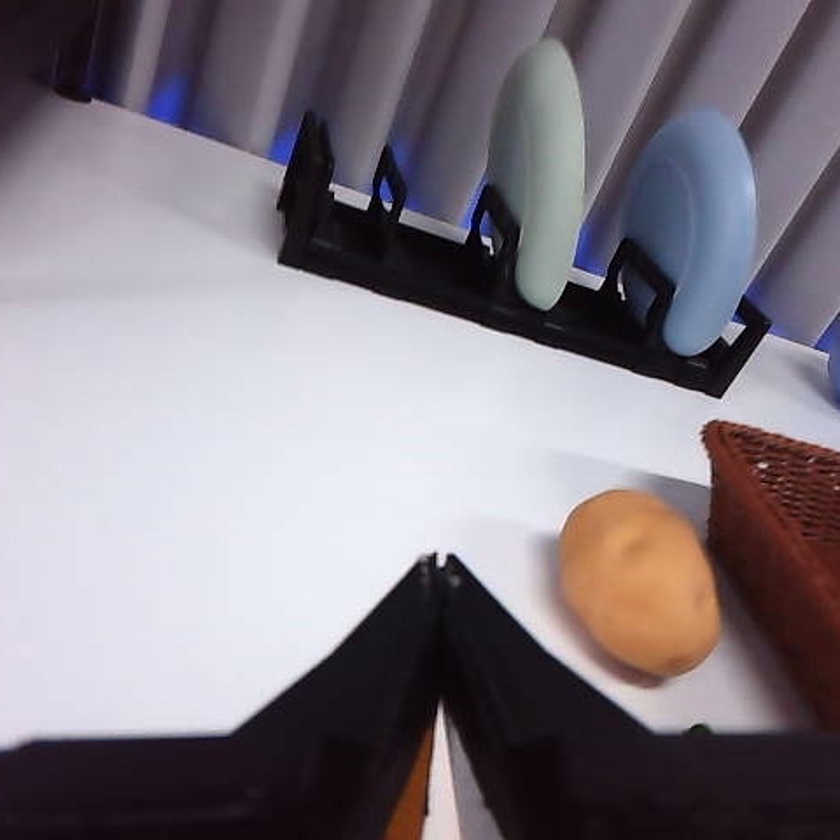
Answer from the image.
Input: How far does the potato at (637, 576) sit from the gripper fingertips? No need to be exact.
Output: Roughly 22 centimetres.
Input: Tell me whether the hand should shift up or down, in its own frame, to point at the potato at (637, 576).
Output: Down.
